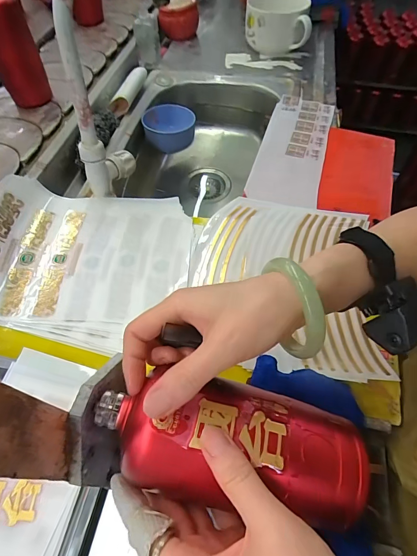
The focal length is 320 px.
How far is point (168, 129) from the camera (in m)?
0.646
